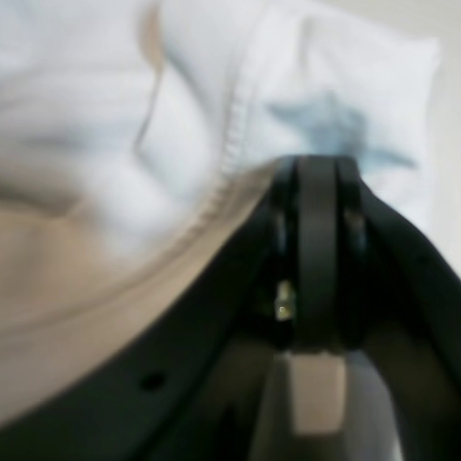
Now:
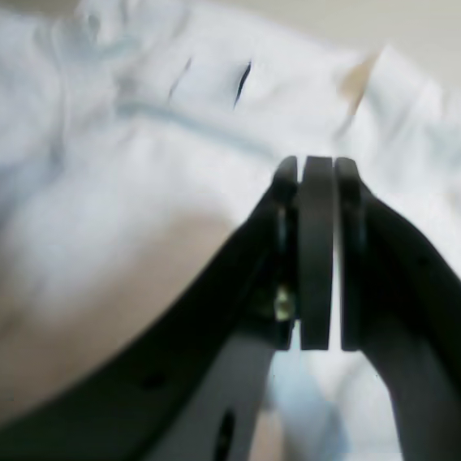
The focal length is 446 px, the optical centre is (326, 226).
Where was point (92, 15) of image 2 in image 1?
out of view
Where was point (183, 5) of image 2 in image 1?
out of view
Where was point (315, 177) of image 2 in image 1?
on the gripper
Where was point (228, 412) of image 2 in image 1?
on the gripper
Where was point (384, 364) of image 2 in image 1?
on the gripper
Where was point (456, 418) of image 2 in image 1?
on the gripper
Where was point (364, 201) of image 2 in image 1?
on the gripper
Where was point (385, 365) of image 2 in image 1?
on the gripper
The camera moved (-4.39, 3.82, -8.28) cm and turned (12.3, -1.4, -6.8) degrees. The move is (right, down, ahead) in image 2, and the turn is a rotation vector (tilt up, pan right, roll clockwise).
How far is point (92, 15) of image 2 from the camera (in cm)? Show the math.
Match in image 1: out of view, so can't triangulate
Depth ≈ 24.4 cm
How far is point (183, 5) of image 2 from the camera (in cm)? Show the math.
Match in image 1: out of view, so can't triangulate
Depth ≈ 25.6 cm
